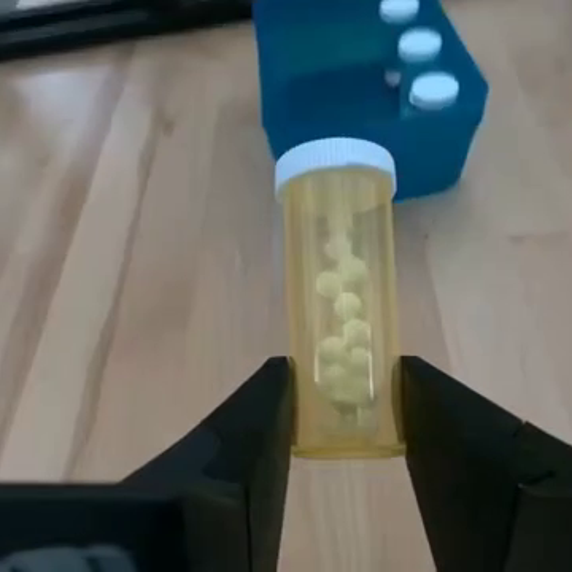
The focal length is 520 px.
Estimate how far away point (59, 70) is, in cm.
50.7
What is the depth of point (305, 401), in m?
0.097
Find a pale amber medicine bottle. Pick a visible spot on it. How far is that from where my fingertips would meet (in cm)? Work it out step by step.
Where the fingertips would meet: pixel (342, 376), depth ≈ 10.9 cm
Pale amber medicine bottle: pixel (332, 172), depth ≈ 10.7 cm
Ahead = object depth - fingertip depth = 10.7 - 10.9 = -0.2 cm
Right of the fingertips ≈ -0.2 cm
Down from the fingertips ≈ -4.3 cm
Straight-line distance = √(ahead² + right² + down²) = √((-0.2)² + (-0.2)² + (-4.3)²) = 4.3 cm
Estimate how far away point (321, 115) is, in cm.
39.1
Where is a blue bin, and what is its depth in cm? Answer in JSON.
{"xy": [326, 40], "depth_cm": 40.9}
